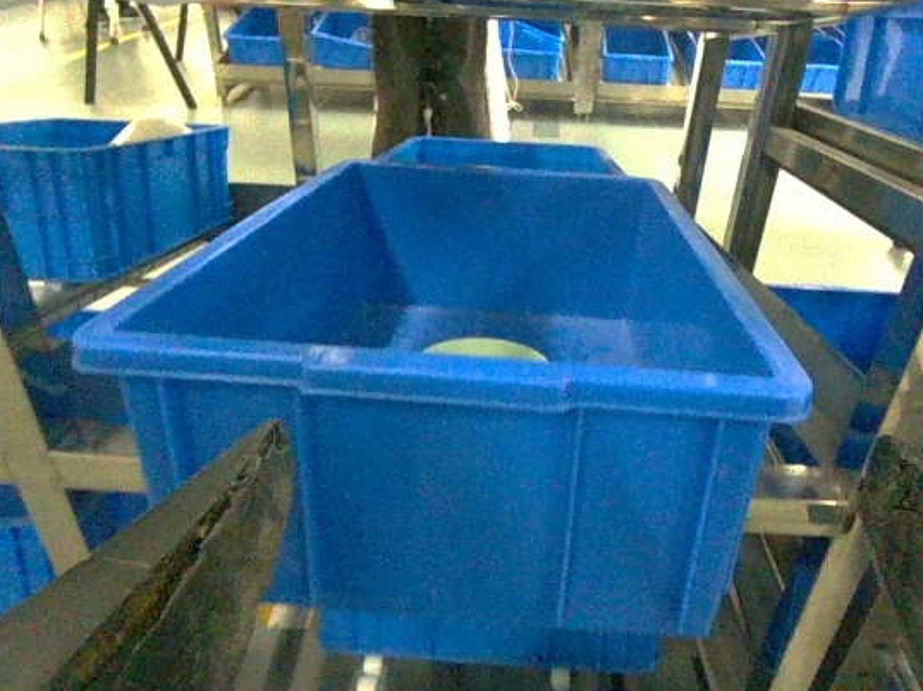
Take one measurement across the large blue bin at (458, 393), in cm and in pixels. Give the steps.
Actual size ≈ 33.3 cm
Endpoints: (87, 370), (803, 416)
Size in pixels = sqrt((803 - 87)^2 + (416 - 370)^2) = 717 px
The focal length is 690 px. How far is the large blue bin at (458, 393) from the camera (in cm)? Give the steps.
Depth = focal length * actual size / size in pixels = 690 * 33.3 / 717 = 32.0 cm
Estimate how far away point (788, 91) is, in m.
1.097
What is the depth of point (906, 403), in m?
0.491
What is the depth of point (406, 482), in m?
0.338
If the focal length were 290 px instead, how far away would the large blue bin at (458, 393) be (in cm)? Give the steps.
Depth = focal length * actual size / size in pixels = 290 * 33.3 / 717 = 13.5 cm
